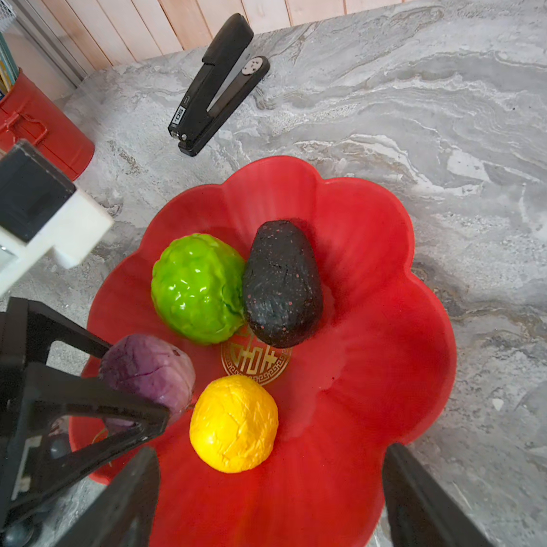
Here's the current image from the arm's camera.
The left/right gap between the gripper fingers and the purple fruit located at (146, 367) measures 3 in left.
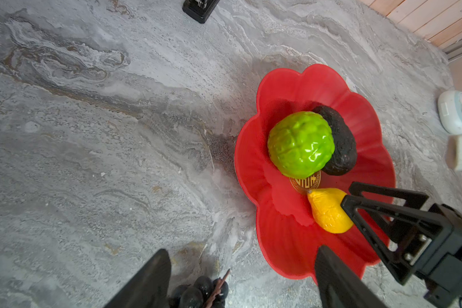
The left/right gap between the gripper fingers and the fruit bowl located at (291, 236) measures 2 in right.
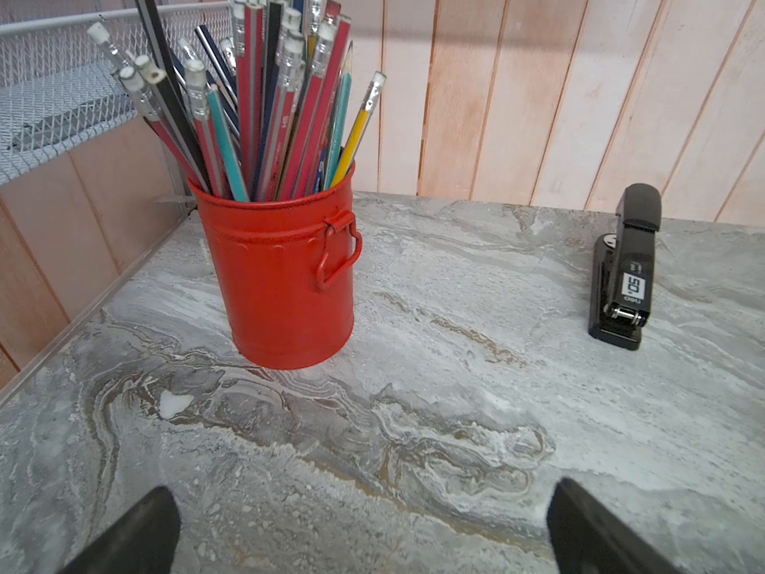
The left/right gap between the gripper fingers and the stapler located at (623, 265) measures 8 in right.
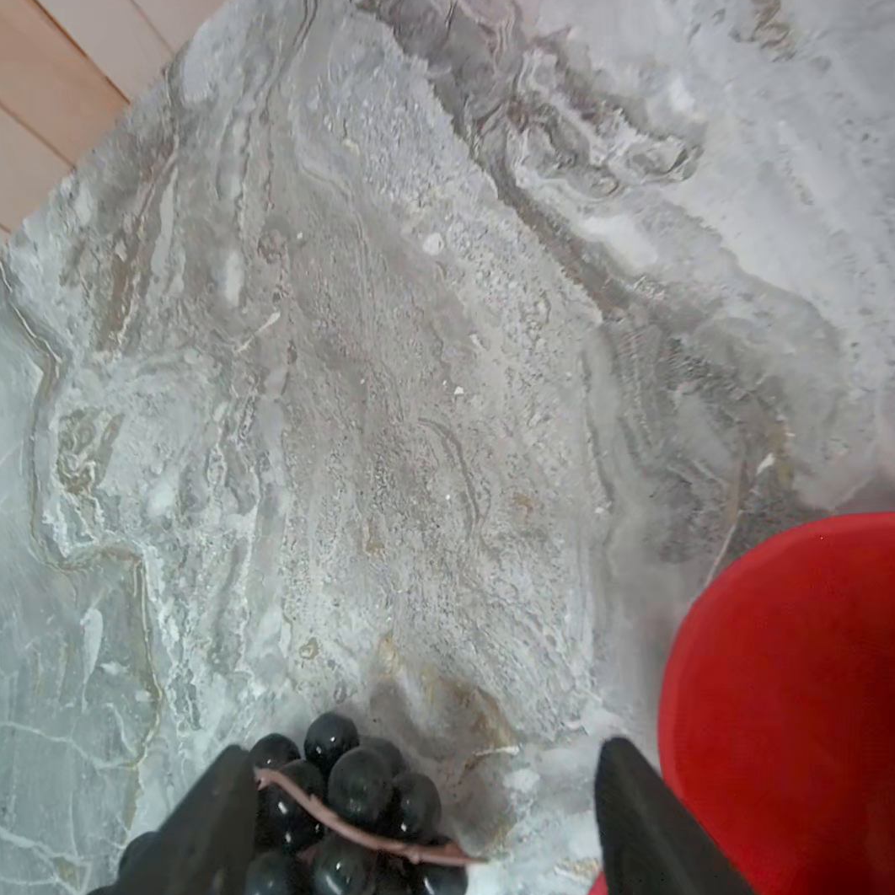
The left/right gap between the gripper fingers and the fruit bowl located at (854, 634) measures 4 in right.
